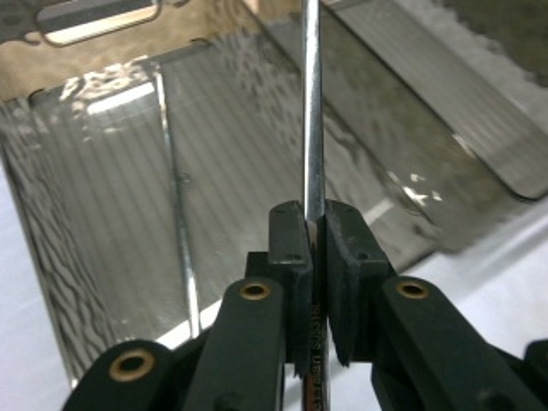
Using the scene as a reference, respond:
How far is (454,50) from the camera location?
33.4 centimetres

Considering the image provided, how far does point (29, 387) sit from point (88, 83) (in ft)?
0.70

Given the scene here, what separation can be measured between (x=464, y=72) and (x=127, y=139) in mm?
287

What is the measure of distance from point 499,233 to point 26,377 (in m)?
0.29

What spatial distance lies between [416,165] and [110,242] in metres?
0.19

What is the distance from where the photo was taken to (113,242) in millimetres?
229

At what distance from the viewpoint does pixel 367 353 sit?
7.7cm

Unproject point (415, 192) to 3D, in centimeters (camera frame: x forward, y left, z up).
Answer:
(23.6, -9.0, 0.8)

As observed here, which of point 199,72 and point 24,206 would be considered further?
point 199,72

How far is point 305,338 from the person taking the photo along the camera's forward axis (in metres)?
0.08

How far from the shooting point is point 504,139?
289 millimetres

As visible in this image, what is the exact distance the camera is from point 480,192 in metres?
0.19

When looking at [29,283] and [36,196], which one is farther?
[29,283]

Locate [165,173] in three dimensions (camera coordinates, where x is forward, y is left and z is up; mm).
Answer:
(255, 74, 22)

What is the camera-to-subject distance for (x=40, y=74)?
0.28 m

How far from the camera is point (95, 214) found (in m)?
0.24

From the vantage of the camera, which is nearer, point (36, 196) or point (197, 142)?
point (36, 196)
